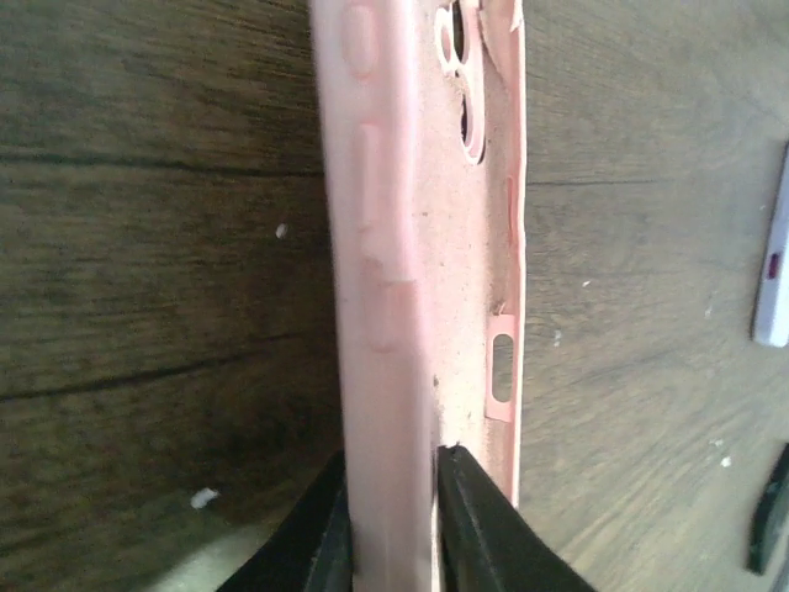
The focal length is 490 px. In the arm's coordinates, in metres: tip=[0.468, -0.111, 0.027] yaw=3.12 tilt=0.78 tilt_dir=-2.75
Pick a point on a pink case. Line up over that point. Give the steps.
Pink case: at (398, 329)
Where the gripper would land: (353, 449)
Offset right in the image ≈ -0.018 m, after correcting for the viewing angle (in raw pixels, the point is right of the landing spot)
Offset up in the image ≈ 0.036 m
Image right, in the arm's axes = (cos(yaw), sin(yaw)) = (cos(3.12), sin(3.12)) = (-1.000, 0.022)
Image up, in the arm's axes = (-sin(yaw), cos(yaw)) = (-0.022, -1.000)
Move = offset right · image right + offset up · image up = -0.018 · (-1.000, 0.022) + 0.036 · (-0.022, -1.000) = (0.017, -0.036) m
Target = tip + move = (0.468, -0.111) + (0.017, -0.036) = (0.485, -0.147) m
Length of the move = √(0.017² + (-0.036)²) = 0.040 m
Lined up before moving (within 0.02 m)? 0.040 ≥ 0.02, so no
